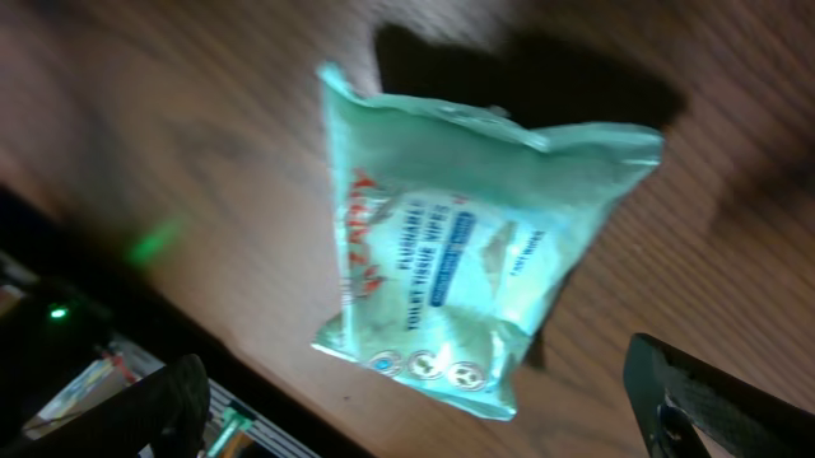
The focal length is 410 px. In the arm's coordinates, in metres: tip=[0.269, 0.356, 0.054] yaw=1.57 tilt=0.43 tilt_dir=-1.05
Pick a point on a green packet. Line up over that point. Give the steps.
Green packet: pixel (476, 197)
Spot straight below the gripper: (446, 283)
Offset right in the picture: about 0.005 m
Offset up in the picture: about 0.029 m
Picture right, in the arm's axes = (cos(yaw), sin(yaw)) = (cos(1.57), sin(1.57)) = (0.001, 1.000)
Picture up, in the arm's axes = (-sin(yaw), cos(yaw)) = (-1.000, 0.001)
Move = offset right * picture right + offset up * picture up = 0.005 * (0.001, 1.000) + 0.029 * (-1.000, 0.001) = (-0.029, 0.005) m
Target = tip + move = (0.269, 0.356) + (-0.029, 0.005) = (0.240, 0.361) m
Distance to move = sqrt((-0.029)^2 + 0.005^2) = 0.029 m
Lined up before the move (within 0.02 m)? 0.029 >= 0.02, so no
